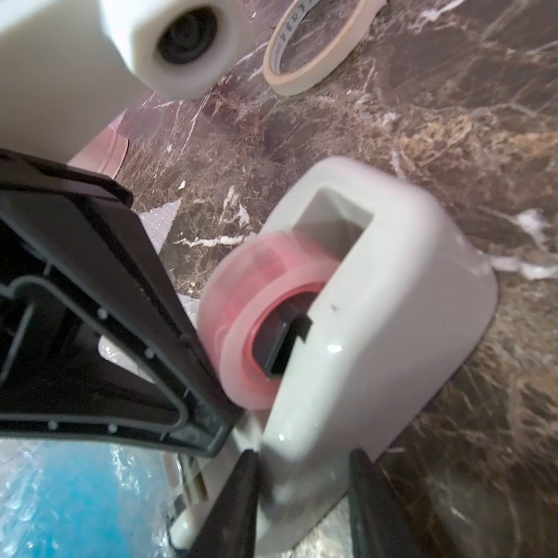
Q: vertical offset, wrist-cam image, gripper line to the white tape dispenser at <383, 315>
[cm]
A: up 5.1
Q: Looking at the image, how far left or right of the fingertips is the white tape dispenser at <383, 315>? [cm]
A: right 1.7
